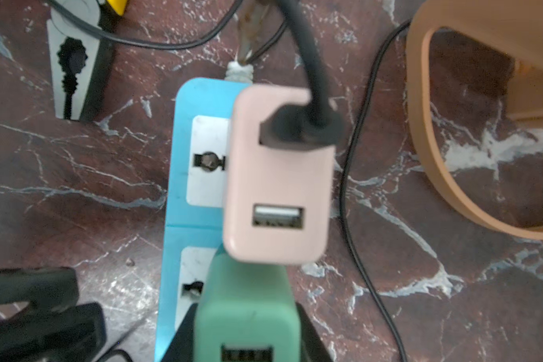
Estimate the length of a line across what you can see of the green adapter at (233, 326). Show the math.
Physical size ≈ 2.6 cm
Edge pixels: (194, 326), (300, 328)
Size in pixels = sqrt((300 - 194)^2 + (328 - 326)^2) = 106 px
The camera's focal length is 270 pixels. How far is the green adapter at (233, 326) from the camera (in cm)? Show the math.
Distance from the camera = focal length * physical size / size in pixels = 270 * 2.6 / 106 = 6.6 cm
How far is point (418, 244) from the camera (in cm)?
14.7
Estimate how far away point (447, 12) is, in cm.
11.5
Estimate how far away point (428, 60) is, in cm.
14.5
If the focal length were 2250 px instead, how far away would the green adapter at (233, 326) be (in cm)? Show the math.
Distance from the camera = focal length * physical size / size in pixels = 2250 * 2.6 / 106 = 55.2 cm
